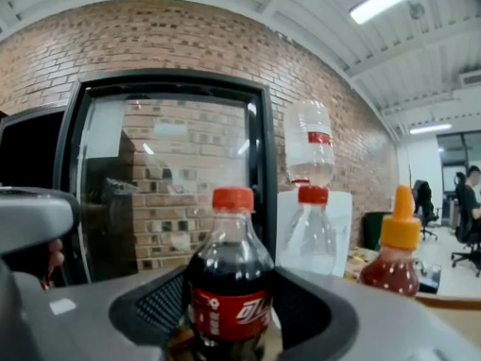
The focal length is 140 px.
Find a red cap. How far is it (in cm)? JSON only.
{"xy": [234, 198], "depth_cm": 8.8}
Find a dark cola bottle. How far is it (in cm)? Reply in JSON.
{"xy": [229, 280], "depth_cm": 7.0}
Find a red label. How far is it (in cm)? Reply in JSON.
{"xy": [232, 318], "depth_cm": 6.8}
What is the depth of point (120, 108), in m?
0.19
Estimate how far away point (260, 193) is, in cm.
23.5
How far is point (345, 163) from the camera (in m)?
1.13
